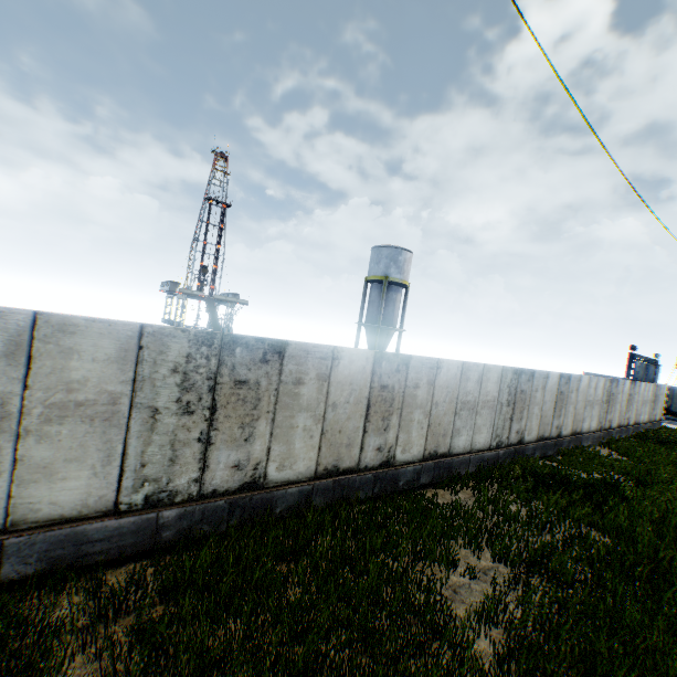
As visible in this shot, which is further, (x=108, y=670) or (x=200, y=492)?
(x=200, y=492)

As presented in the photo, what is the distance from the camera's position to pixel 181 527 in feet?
19.9

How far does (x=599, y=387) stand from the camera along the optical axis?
18.4 meters

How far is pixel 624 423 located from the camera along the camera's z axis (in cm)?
2213

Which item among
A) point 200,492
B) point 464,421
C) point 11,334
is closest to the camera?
point 11,334

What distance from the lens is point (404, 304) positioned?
34.9 metres

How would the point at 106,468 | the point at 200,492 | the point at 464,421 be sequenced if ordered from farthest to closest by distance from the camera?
the point at 464,421 > the point at 200,492 > the point at 106,468

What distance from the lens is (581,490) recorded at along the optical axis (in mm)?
11059

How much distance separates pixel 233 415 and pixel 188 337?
5.40 feet

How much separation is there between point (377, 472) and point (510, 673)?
4760mm

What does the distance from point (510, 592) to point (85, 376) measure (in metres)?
7.87

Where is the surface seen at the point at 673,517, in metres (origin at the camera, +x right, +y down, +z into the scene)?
(9.30, 4.98, 9.72)

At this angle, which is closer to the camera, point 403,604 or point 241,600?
point 241,600

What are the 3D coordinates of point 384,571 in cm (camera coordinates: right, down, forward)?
(82, 413, 628)

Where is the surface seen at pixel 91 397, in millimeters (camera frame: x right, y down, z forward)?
(-3539, 840, 5117)

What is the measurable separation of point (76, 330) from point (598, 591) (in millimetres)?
9540

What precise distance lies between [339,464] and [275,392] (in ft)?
8.28

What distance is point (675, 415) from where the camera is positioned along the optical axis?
39735mm

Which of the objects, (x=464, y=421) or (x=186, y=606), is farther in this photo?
(x=464, y=421)

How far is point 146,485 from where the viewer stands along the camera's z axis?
5.70m

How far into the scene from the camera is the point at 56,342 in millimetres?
4818

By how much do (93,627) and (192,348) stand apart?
12.1 feet

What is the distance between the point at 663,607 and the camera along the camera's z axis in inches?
234
